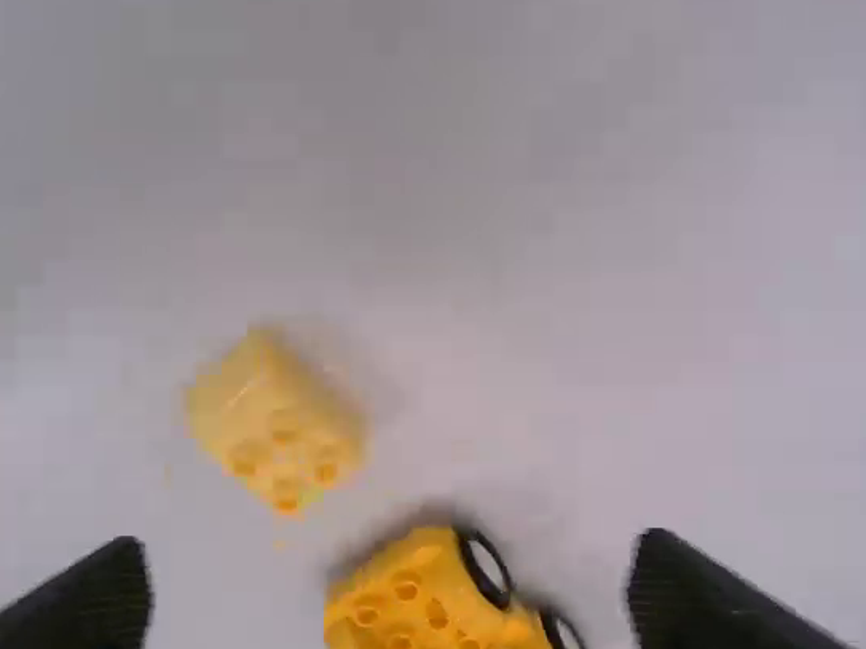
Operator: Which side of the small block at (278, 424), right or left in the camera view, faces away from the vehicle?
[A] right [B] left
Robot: [B] left
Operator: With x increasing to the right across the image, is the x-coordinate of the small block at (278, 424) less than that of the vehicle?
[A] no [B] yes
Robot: [B] yes
